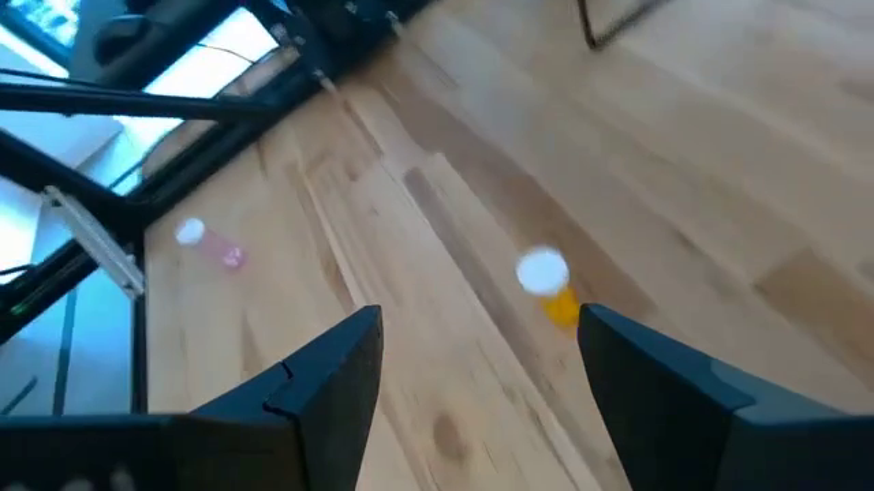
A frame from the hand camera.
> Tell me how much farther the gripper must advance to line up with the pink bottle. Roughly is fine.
284 mm
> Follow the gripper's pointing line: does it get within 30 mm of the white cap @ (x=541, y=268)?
no
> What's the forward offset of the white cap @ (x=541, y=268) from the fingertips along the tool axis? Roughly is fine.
124 mm
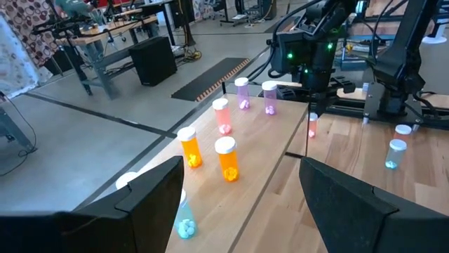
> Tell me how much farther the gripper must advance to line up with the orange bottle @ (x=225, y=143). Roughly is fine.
169 mm
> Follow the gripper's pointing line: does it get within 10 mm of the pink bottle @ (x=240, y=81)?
no
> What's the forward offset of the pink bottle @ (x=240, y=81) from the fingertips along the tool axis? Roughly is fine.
354 mm
